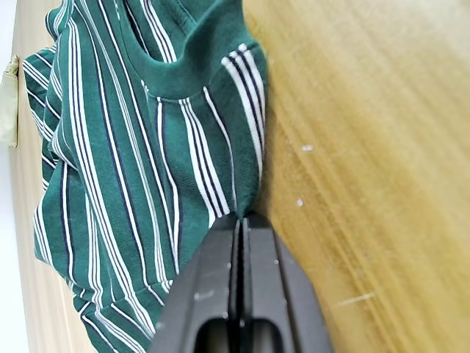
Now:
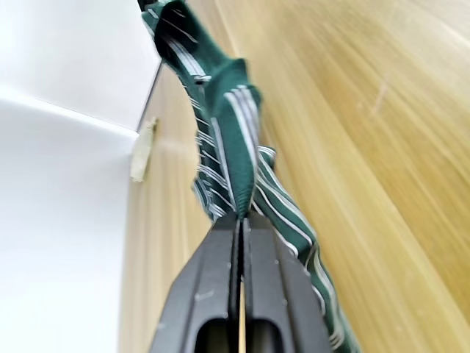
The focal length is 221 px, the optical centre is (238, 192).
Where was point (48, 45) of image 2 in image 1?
out of view
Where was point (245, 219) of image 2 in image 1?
on the gripper
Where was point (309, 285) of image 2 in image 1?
on the gripper
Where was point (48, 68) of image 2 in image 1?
out of view
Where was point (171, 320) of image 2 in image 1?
on the gripper
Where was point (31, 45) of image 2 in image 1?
out of view
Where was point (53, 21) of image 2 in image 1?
out of view
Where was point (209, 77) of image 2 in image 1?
moved
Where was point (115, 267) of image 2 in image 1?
out of view
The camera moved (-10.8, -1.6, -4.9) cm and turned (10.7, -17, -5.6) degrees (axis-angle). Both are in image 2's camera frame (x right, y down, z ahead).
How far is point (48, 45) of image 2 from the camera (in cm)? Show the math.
Same point in image 1: out of view, so can't triangulate
Estimated depth ≈ 71.8 cm
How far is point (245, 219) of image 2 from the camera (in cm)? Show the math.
Same point in image 1: it moves with the camera, so can't triangulate
Estimated depth ≈ 8.6 cm
